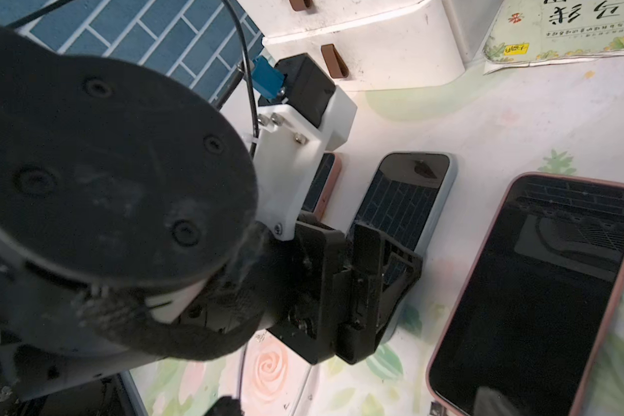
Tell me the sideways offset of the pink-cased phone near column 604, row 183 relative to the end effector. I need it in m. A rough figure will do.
Right 0.15 m.
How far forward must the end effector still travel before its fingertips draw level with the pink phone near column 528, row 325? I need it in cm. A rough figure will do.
8 cm.
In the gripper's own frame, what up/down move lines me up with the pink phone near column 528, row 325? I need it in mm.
Down 46 mm.
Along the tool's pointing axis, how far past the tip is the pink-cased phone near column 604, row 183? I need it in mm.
125 mm.
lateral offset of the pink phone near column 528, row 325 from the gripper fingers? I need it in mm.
Right 99 mm.
